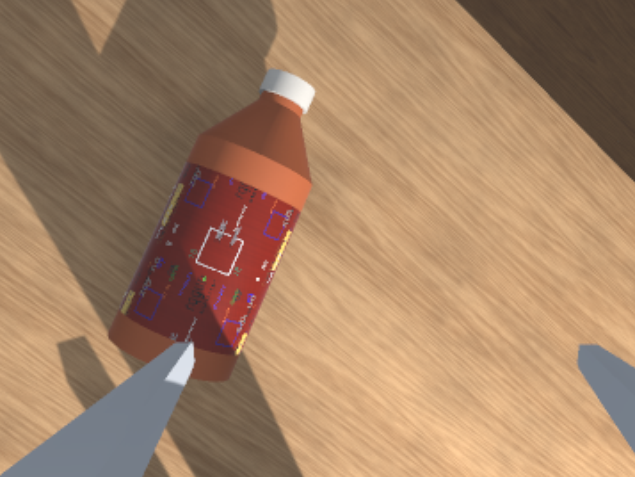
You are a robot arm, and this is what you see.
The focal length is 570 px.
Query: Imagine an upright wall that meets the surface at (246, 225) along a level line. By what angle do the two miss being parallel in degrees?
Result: 78
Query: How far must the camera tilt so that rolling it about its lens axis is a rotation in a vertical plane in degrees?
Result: 78
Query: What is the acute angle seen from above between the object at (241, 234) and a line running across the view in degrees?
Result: 67
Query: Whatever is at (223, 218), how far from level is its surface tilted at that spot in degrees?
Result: 9
